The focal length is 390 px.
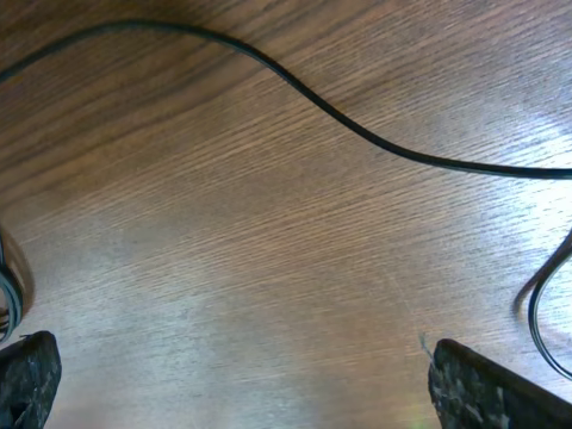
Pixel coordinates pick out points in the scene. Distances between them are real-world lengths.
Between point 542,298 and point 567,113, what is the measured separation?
0.10 m

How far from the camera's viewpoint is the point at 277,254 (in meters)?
0.21

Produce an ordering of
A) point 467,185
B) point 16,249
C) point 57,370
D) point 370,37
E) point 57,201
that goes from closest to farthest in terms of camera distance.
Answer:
point 57,370, point 370,37, point 467,185, point 57,201, point 16,249

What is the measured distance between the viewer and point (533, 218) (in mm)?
185

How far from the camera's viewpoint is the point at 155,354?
264 mm

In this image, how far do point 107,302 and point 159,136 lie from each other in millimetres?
127

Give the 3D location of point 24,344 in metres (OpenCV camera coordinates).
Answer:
(-0.056, 0.028, 0.077)

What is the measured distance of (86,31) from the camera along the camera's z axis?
0.529 feet

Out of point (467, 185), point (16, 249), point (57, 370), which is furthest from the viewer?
point (16, 249)

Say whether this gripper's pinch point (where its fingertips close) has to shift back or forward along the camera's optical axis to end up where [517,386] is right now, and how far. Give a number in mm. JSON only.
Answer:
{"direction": "back", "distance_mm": 22}

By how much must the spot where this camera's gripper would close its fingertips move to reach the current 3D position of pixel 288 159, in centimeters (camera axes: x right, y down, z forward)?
(1.1, -6.0, 8.7)

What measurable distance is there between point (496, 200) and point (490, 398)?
0.13m

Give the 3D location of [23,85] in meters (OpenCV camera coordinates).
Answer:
(-0.128, -0.063, 0.176)

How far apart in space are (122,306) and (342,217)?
15.6 centimetres

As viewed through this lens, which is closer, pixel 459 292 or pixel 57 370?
pixel 57 370

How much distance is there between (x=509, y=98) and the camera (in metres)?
0.16

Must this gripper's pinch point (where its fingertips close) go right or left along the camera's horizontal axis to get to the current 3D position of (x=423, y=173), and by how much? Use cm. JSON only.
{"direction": "right", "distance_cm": 7.0}

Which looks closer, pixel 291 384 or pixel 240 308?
pixel 240 308

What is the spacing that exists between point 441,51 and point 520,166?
0.199 feet

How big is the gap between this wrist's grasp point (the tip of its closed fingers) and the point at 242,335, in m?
0.16

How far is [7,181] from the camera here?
0.674ft

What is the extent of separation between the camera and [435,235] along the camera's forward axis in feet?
0.64

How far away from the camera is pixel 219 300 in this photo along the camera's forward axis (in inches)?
9.11

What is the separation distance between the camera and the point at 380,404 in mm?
260

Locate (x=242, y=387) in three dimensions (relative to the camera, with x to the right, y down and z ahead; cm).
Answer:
(-3.1, 12.2, 27.0)

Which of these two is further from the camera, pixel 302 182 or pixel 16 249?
pixel 16 249

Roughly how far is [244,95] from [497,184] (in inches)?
4.62
